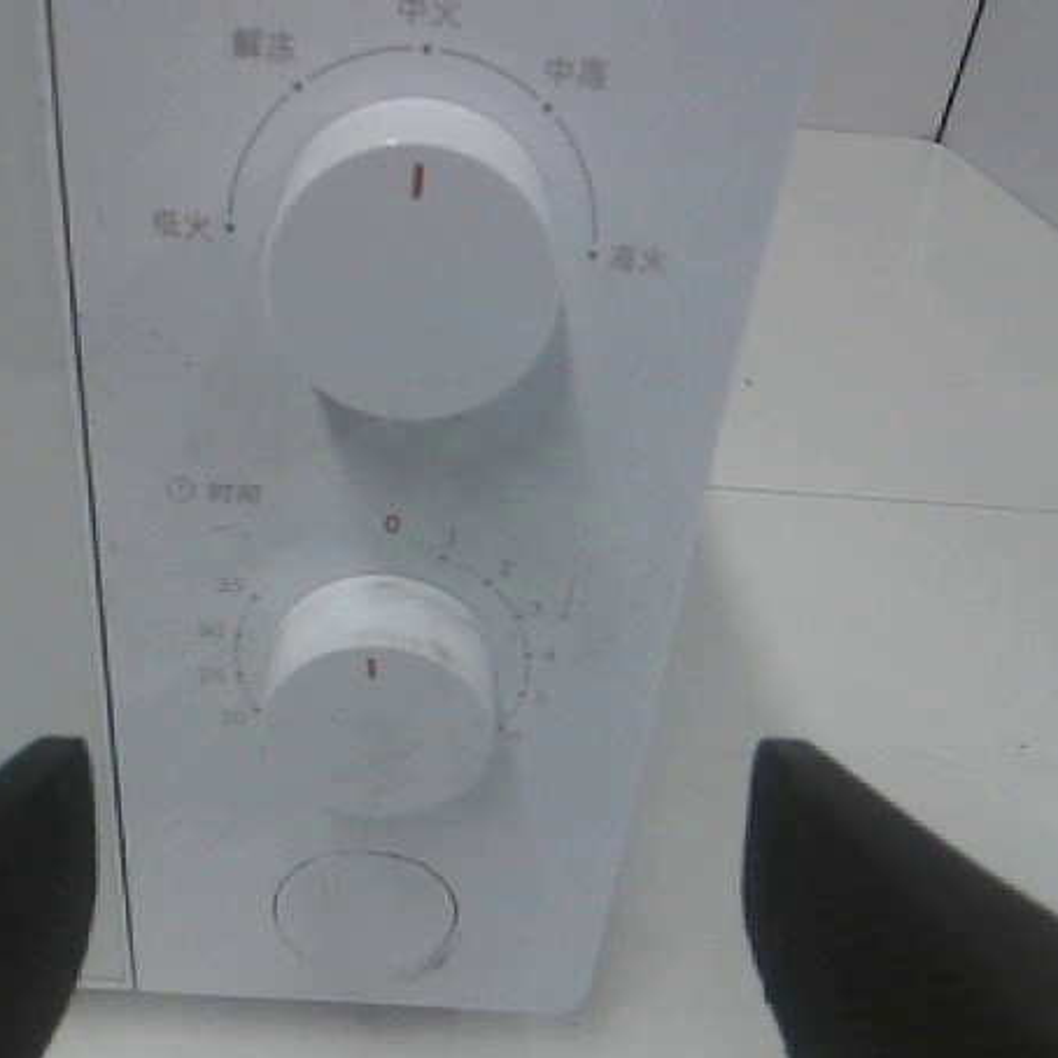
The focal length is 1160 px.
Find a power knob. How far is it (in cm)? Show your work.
Position in the image: (413, 259)
Opposite edges: (412, 99), (412, 418)
Span in pixels = 418 - 99 = 319 px
Physical span ≈ 3.9 cm
Depth = focal length · physical span / span in pixels = 1160 · 3.9 / 319 = 14.2 cm
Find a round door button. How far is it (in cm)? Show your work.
Position in the image: (360, 917)
Opposite edges: (276, 914), (457, 914)
Span in pixels = 457 - 276 = 181 px
Physical span ≈ 3.6 cm
Depth = focal length · physical span / span in pixels = 1160 · 3.6 / 181 = 23.1 cm
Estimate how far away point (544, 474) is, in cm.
17.4
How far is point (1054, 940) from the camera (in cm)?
8.3
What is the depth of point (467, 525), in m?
0.18
